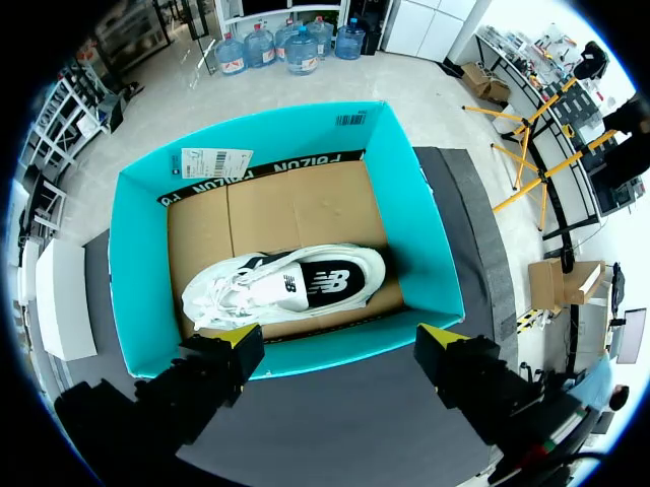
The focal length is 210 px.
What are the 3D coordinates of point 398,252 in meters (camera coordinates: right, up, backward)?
(0.088, -0.004, -0.314)

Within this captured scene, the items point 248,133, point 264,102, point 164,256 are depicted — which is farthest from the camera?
point 264,102

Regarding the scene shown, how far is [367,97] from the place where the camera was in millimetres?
1406

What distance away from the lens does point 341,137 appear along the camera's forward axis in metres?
0.291

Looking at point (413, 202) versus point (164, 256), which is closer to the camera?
point (413, 202)

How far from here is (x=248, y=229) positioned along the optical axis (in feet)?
1.074

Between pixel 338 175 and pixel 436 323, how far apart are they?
284 mm

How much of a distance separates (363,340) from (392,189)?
202mm

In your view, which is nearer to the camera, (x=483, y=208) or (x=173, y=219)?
(x=173, y=219)

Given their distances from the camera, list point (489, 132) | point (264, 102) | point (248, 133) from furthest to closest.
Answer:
point (489, 132), point (264, 102), point (248, 133)

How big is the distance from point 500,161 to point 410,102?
0.996 metres

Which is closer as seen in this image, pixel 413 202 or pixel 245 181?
pixel 413 202

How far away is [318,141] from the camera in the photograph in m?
0.289

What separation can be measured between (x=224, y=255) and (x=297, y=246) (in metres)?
0.124

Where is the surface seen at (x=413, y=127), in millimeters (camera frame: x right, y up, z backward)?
(571, 953, -1394)

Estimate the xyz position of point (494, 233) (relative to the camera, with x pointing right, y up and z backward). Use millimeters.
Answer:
(348, 36, -393)

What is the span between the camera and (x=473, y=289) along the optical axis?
0.359m

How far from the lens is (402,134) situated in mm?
217

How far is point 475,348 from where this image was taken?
0.210ft

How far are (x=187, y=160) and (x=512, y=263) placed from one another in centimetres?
190.5

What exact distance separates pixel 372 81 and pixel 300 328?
2.030 m

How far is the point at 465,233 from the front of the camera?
380 mm

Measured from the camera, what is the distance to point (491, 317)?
13.95 inches
